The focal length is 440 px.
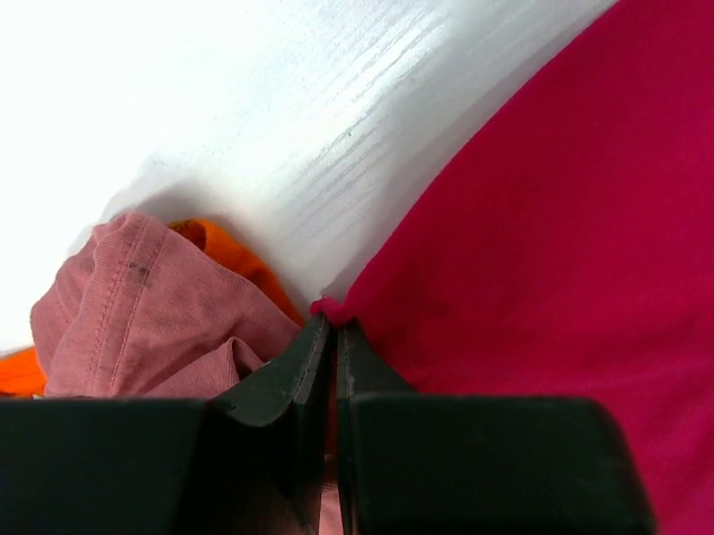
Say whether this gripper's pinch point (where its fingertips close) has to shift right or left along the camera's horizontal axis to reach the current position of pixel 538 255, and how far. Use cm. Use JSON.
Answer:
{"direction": "right", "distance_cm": 6.0}

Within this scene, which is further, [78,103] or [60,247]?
[60,247]

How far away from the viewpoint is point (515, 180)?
0.12 metres

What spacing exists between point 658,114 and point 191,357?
14.6 cm

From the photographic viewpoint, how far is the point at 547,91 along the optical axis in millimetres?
107

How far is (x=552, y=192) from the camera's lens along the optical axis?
12.0 cm

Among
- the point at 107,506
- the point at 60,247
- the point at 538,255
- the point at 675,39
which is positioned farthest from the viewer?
the point at 60,247

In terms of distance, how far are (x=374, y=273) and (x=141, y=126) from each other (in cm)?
9.2

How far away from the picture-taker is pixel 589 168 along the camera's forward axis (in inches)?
4.53

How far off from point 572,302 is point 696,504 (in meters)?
0.11

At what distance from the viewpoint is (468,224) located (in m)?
0.13

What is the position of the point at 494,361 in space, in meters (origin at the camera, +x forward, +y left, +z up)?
(0.146, -0.048, -0.029)

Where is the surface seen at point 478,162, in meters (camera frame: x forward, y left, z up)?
(0.119, -0.034, 0.031)

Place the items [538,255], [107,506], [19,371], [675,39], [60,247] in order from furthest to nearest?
[19,371], [60,247], [538,255], [675,39], [107,506]

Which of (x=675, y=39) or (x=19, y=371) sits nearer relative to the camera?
(x=675, y=39)

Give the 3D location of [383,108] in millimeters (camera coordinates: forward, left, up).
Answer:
(122, -9, 46)

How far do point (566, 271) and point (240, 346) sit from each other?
10.0cm

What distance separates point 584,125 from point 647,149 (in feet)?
0.06

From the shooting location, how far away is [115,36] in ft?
0.43

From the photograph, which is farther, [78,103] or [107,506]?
[78,103]

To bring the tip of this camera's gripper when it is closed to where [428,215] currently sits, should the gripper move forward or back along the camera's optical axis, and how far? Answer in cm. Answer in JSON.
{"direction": "back", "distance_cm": 2.0}

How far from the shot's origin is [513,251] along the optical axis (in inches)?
5.10

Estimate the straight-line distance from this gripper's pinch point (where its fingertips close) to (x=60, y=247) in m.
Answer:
0.12

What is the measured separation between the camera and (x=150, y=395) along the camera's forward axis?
129mm

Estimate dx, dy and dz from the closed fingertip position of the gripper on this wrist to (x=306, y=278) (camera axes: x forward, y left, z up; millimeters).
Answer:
(6, 11, 16)

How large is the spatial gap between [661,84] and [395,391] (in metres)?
0.10

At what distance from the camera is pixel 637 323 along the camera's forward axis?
0.13 metres
